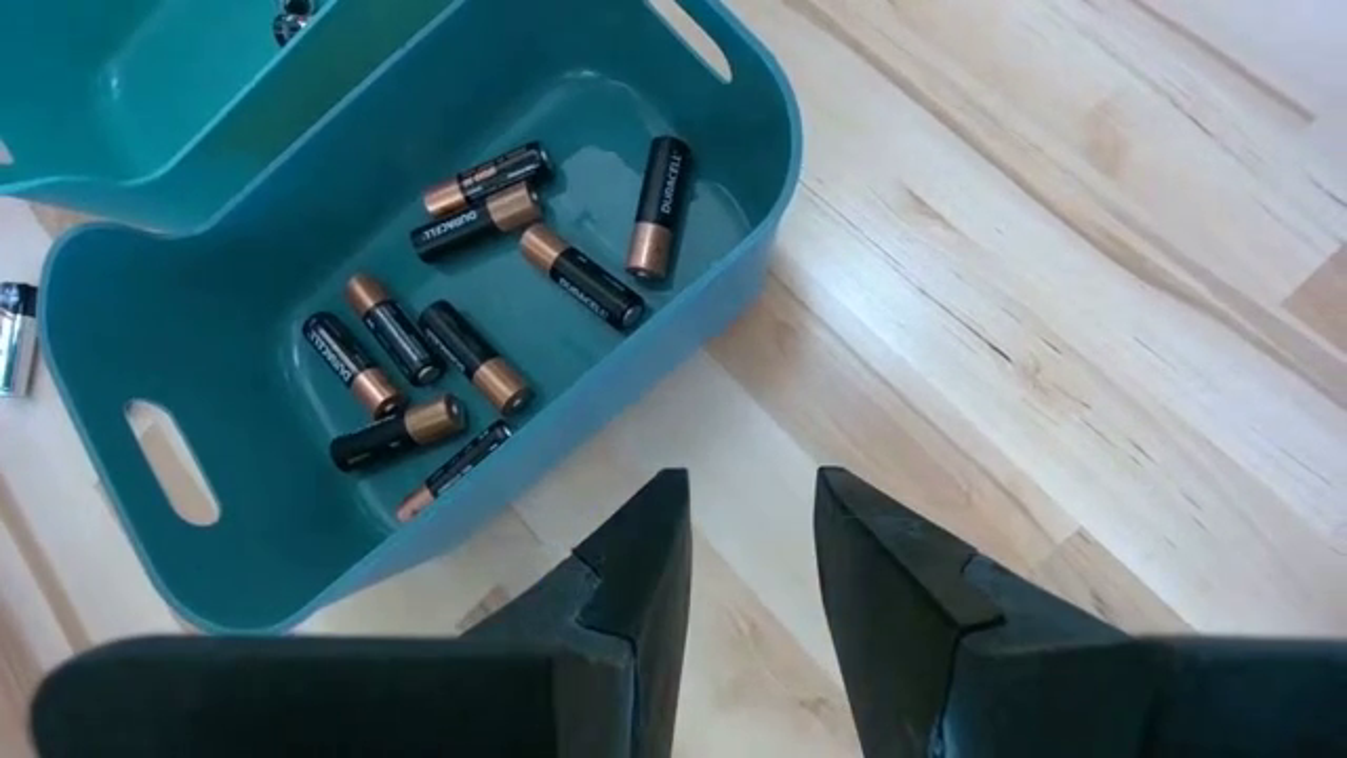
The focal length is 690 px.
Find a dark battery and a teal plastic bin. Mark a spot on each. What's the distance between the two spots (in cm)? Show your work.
Dark battery: at (516, 167), depth ≈ 25.1 cm
Teal plastic bin: at (175, 312), depth ≈ 22.9 cm
Offset across the image ≈ 12.3 cm
Depth offset = 25.1 - 22.9 = 2.2 cm
Total distance = sqrt(offset across the image^2 + depth offset^2) = sqrt(12.3^2 + 2.2^2) = 12.5 cm
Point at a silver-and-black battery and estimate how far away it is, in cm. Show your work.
Pixel: (15, 293)
Opposite edges: (18, 285), (18, 396)
Span in the image = 396 - 285 = 111 px
True span ≈ 4.8 cm
Depth = focal length * true span / span in the image = 690 * 4.8 / 111 = 29.8 cm
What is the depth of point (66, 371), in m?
0.194
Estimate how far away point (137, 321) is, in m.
0.217
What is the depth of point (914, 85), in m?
0.237
